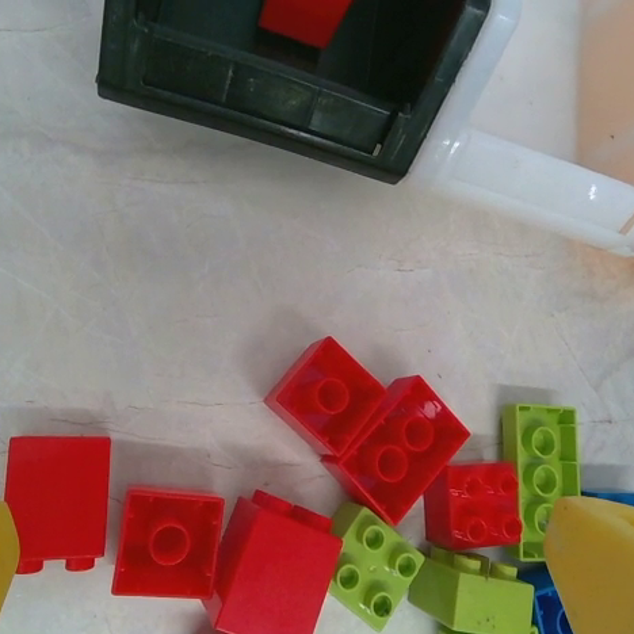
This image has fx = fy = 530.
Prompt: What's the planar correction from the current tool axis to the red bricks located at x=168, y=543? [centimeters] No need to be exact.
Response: 4 centimeters left / 7 centimeters down.

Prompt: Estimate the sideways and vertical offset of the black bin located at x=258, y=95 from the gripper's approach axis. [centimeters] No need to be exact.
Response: 1 centimeter left / 6 centimeters up.

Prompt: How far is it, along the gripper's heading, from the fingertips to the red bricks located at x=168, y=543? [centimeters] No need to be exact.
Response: About 6 centimeters.

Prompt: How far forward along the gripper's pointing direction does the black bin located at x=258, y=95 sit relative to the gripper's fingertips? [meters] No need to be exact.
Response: About 0.14 meters.

